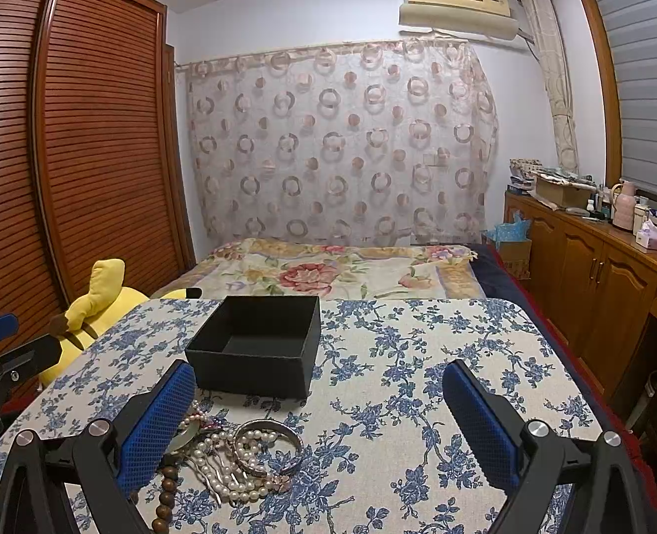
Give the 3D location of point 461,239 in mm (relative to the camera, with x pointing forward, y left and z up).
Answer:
(2132, -990, 209)

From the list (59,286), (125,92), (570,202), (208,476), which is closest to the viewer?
(208,476)

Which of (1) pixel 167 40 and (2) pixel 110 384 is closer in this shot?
(2) pixel 110 384

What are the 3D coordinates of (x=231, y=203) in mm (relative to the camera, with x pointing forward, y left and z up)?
(2268, 750, 496)

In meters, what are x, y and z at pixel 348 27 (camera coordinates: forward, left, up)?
(1.706, -0.158, 1.735)

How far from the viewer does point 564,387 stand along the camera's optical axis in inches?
9.78

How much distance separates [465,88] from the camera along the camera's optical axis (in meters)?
1.744

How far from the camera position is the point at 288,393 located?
28.8 cm

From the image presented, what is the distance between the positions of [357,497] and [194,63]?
268.8 cm

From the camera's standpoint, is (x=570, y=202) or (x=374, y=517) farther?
(x=570, y=202)

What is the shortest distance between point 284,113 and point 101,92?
1411 millimetres

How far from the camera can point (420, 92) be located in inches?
71.75

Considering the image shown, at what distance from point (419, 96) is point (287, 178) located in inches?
44.51

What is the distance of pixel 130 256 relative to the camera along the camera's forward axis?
1046mm

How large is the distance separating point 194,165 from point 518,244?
2390 mm

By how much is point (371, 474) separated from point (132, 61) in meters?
1.516

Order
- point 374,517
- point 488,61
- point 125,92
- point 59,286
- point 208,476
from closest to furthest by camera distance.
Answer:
point 374,517 → point 208,476 → point 59,286 → point 125,92 → point 488,61

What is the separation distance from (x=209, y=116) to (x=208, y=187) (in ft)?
1.870

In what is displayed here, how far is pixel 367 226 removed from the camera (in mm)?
2227

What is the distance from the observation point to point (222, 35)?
1791 millimetres

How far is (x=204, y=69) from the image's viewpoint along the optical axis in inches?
74.28

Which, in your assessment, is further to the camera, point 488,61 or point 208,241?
point 208,241

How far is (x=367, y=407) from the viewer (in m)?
0.277
